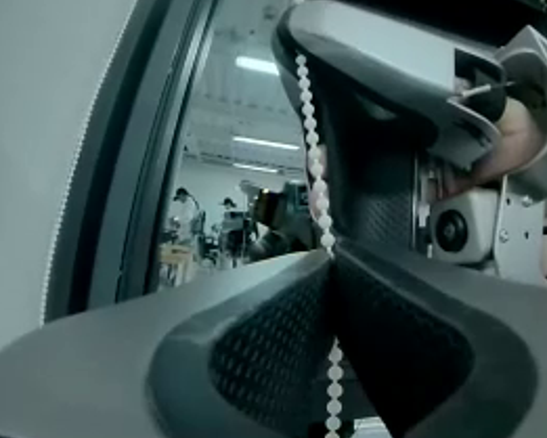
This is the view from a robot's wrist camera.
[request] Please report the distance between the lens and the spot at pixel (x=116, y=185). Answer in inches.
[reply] 14.0 in
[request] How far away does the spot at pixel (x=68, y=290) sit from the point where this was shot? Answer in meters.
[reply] 0.322 m
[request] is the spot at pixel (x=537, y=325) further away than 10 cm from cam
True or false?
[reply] false
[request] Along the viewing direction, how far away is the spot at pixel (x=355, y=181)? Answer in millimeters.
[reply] 154 mm
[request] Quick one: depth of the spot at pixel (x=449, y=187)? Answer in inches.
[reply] 6.0 in
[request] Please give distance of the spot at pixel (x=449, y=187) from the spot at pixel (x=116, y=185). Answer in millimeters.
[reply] 338 mm
